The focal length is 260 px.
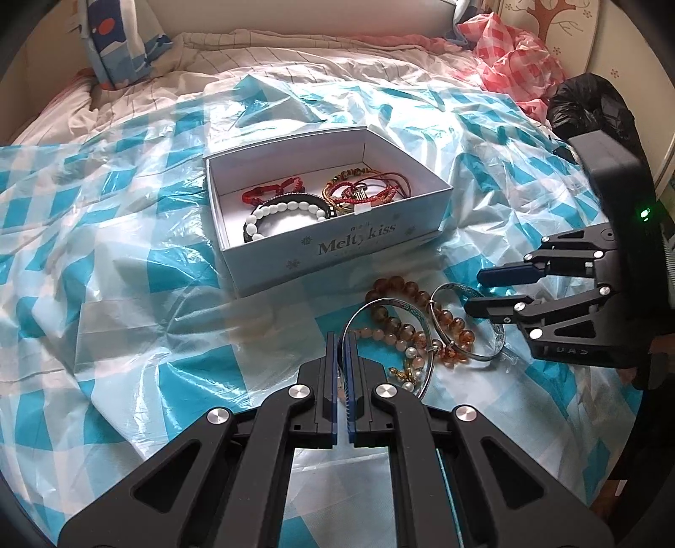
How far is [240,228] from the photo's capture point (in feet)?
0.697

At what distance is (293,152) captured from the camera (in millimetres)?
247

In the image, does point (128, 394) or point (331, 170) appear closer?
point (128, 394)

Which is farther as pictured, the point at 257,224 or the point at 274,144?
the point at 274,144

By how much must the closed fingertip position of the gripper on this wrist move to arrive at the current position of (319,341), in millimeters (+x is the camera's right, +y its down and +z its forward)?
(-10, 8, 31)

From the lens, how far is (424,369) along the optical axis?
155mm

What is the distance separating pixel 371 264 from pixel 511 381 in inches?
5.46

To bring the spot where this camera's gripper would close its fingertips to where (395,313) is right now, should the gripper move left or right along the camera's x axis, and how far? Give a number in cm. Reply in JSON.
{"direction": "right", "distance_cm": 4.3}

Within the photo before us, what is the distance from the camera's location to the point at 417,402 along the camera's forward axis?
7.4 cm

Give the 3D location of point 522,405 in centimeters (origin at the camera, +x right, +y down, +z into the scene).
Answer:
(12.6, 8.9, 12.6)

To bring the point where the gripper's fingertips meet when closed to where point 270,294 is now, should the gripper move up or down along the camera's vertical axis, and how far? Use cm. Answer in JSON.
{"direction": "up", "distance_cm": 2.1}

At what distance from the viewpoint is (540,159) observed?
1.157 ft

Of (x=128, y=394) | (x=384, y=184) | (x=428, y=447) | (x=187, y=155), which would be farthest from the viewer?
(x=187, y=155)

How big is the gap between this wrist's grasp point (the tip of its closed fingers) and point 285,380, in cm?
4.3

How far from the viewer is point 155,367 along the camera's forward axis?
5.21 inches

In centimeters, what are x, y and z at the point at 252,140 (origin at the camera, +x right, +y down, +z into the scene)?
(-11.8, -19.0, 32.0)

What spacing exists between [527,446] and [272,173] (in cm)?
32.3

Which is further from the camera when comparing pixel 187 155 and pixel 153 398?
pixel 187 155

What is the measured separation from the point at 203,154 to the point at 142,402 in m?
0.297

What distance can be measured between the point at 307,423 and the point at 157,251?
7.03 inches

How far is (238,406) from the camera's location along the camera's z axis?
12.9cm

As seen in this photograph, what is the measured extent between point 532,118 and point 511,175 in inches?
25.37

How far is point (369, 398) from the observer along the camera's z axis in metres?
0.081

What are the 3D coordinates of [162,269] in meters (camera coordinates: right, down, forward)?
(-0.123, -0.004, 0.156)

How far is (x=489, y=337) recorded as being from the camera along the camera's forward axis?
17.0 cm

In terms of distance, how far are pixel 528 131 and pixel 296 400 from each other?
0.723m

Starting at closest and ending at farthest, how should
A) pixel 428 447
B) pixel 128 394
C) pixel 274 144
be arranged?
pixel 428 447, pixel 128 394, pixel 274 144
